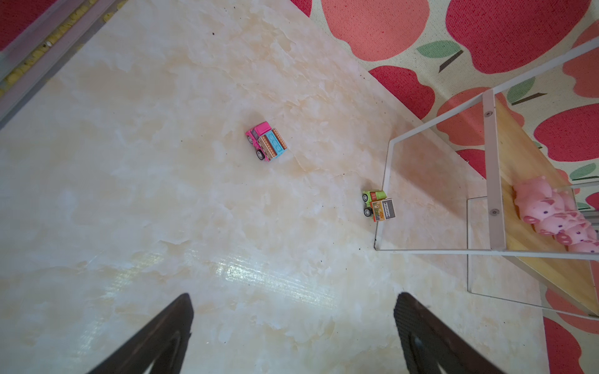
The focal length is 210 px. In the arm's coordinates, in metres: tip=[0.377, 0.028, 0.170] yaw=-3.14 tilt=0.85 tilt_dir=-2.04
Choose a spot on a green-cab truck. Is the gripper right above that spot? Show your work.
Green-cab truck: pixel (378, 206)
Spot straight below the gripper: (226, 268)
Offset right in the image ~ 0.217 m
Offset up in the image ~ 0.077 m
Image right, in the arm's axes = (cos(yaw), sin(yaw)) = (cos(-3.14), sin(-3.14)) = (-1.000, -0.002)
Image up, in the arm's axes = (-sin(yaw), cos(yaw)) = (0.002, -1.000)
Move = offset right * image right + offset up * image up = 0.217 * (-1.000, -0.002) + 0.077 * (0.002, -1.000) = (-0.217, -0.077) m
Goal = tip + move = (0.377, 0.028) + (-0.217, -0.077) = (0.160, -0.049) m
Distance to move = sqrt((-0.217)**2 + (-0.077)**2) = 0.230 m
Lined up (within 0.02 m)? 0.230 >= 0.02, so no
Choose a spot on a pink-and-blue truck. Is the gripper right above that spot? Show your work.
Pink-and-blue truck: pixel (266, 146)
Spot straight below the gripper: (226, 268)
Offset right in the image ~ 0.030 m
Offset up in the image ~ 0.130 m
Image right, in the arm's axes = (cos(yaw), sin(yaw)) = (cos(-3.14), sin(-3.14)) = (-1.000, -0.002)
Image up, in the arm's axes = (-sin(yaw), cos(yaw)) = (0.002, -1.000)
Move = offset right * image right + offset up * image up = 0.030 * (-1.000, -0.002) + 0.130 * (0.002, -1.000) = (-0.030, -0.130) m
Goal = tip + move = (0.377, 0.028) + (-0.030, -0.130) = (0.347, -0.102) m
Distance to move = sqrt((-0.030)**2 + (-0.130)**2) = 0.133 m
Lined up (within 0.02 m)? 0.133 >= 0.02, so no
